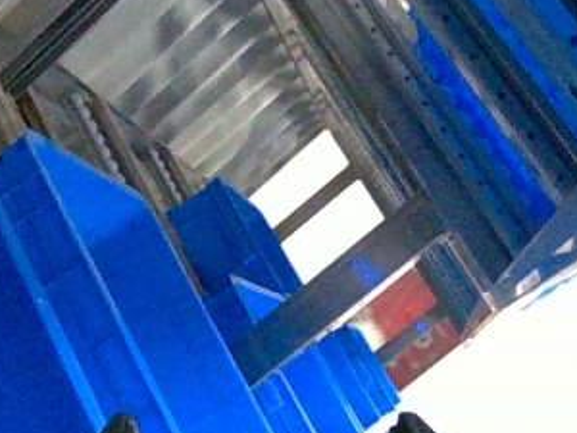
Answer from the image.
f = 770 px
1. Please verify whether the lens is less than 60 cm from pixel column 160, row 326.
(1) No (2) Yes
1
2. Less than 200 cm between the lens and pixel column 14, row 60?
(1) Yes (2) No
1
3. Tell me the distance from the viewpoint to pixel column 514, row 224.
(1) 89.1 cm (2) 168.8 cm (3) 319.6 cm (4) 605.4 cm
1
